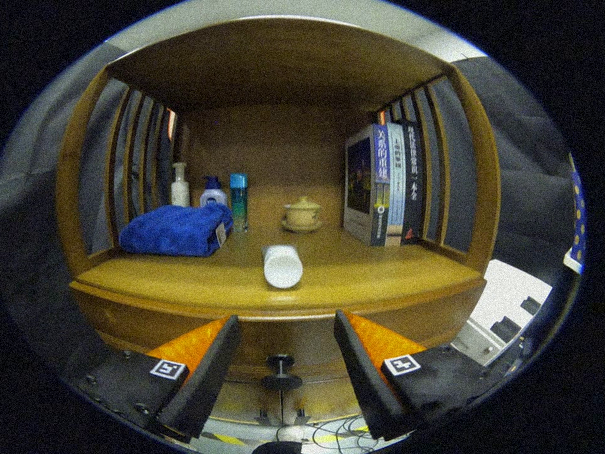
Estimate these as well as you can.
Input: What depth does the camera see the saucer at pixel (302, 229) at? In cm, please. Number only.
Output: 44.5
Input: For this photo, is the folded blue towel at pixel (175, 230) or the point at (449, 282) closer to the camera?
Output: point at (449, 282)
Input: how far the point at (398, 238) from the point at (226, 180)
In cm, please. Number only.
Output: 43.4
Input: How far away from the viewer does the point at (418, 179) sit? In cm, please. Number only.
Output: 34.0
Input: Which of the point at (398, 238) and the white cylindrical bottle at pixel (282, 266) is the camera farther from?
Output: point at (398, 238)
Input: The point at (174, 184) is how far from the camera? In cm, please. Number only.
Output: 42.9
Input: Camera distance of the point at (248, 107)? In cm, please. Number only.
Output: 46.1
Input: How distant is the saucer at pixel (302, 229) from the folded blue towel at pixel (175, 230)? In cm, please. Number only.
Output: 26.1
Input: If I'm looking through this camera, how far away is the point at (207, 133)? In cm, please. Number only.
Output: 46.3
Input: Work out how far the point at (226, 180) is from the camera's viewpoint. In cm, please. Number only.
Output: 49.8
